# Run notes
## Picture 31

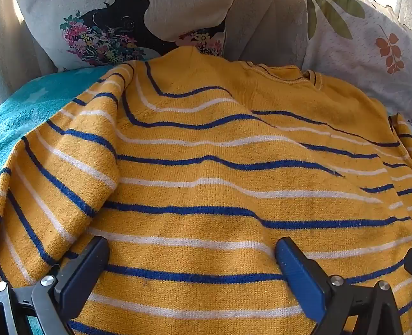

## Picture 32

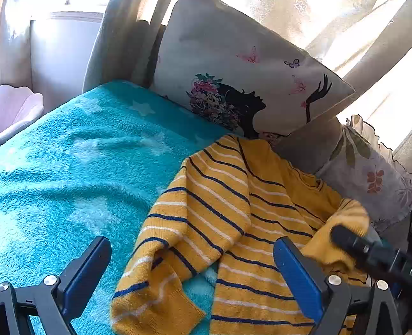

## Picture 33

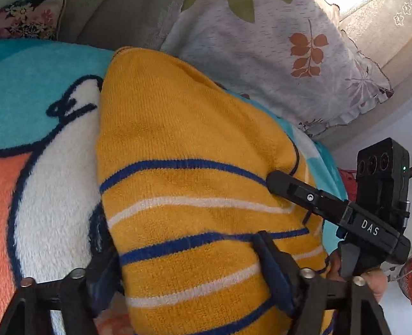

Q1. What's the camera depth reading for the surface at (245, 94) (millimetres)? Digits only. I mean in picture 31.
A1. 197

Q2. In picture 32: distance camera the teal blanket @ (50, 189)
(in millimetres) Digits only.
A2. 176

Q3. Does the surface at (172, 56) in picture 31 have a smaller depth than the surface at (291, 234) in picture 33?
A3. no

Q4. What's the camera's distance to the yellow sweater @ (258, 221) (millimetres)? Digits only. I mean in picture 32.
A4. 288

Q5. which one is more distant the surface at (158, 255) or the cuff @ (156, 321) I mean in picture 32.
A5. surface at (158, 255)

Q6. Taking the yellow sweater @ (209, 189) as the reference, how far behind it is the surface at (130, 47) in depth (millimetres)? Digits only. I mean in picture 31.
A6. 115

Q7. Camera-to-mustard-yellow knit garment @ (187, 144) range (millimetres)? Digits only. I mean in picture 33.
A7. 103

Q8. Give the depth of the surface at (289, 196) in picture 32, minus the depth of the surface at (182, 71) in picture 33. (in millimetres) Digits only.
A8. 202

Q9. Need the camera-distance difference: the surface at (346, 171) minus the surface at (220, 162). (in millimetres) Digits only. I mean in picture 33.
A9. 587

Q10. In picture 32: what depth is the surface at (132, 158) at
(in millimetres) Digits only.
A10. 276

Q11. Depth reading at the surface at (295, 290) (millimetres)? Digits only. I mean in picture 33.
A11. 60

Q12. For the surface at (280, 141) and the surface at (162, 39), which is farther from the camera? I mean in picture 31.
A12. surface at (162, 39)

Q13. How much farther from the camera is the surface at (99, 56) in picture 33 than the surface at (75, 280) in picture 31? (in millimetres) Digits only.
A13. 104

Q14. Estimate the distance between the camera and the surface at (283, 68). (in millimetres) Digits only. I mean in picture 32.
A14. 298

